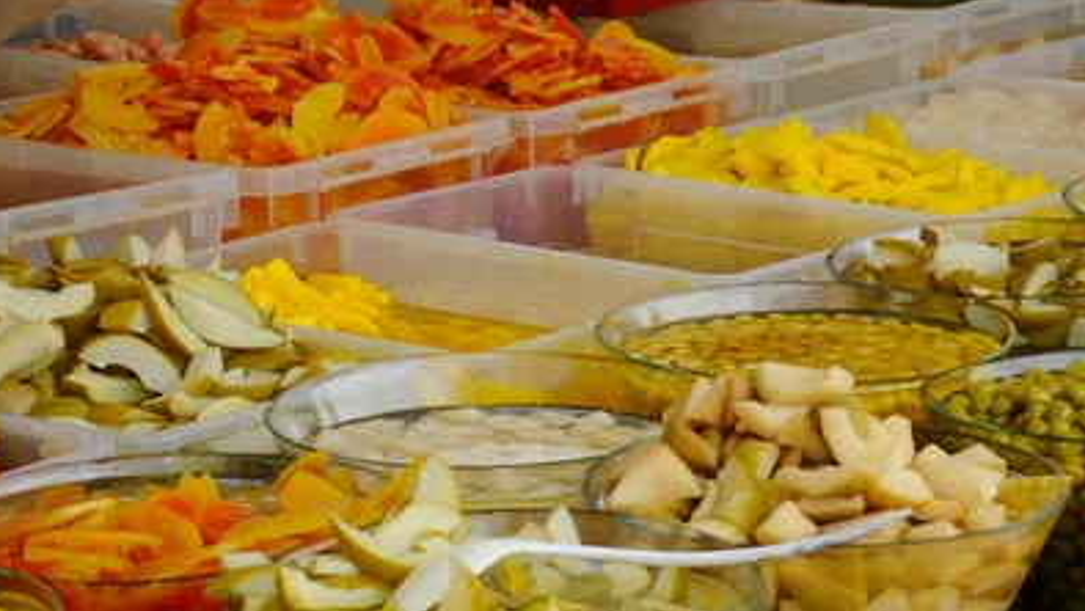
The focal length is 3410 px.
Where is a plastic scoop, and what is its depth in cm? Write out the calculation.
Location: (516, 546)
Edge pixels: (395, 590), (907, 513)
Apparent size = √((907 - 395)² + (590 - 513)²) = 518 px
Actual size ≈ 22.3 cm
Depth = focal length × actual size / apparent size = 3410 × 22.3 / 518 = 146.8 cm
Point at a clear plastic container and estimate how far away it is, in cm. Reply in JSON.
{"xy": [318, 177], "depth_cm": 257.2}
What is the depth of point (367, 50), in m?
2.883
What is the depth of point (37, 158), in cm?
272.0
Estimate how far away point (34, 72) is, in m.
3.162
